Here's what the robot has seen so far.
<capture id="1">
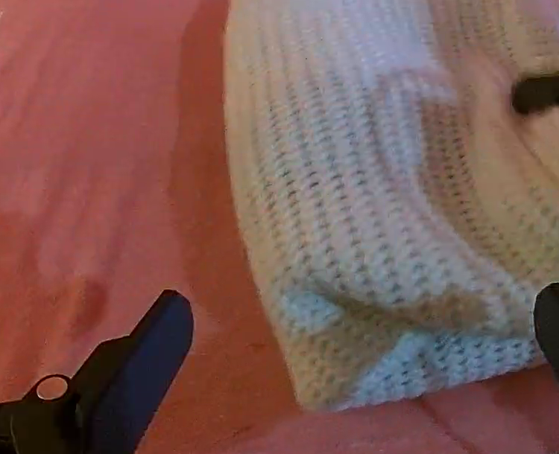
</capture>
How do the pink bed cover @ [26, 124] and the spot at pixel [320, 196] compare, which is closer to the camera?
spot at pixel [320, 196]
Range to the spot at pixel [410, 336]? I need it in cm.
14.8
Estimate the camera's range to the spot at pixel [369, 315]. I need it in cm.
15.0
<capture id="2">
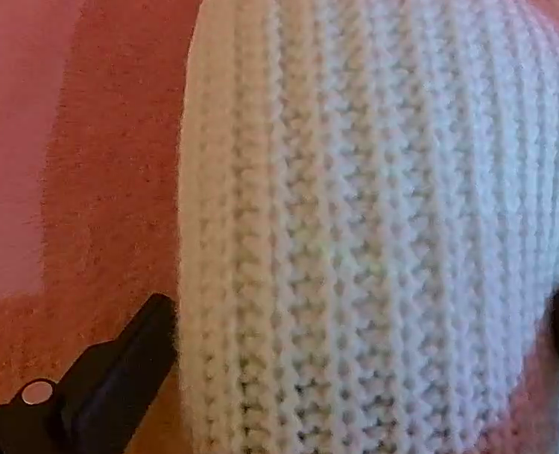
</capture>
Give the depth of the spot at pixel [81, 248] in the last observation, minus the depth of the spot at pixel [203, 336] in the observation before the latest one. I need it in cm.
-5.9
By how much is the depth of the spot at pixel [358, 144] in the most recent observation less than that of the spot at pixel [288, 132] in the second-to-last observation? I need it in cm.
9.5
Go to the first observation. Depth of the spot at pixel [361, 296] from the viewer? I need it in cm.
14.6
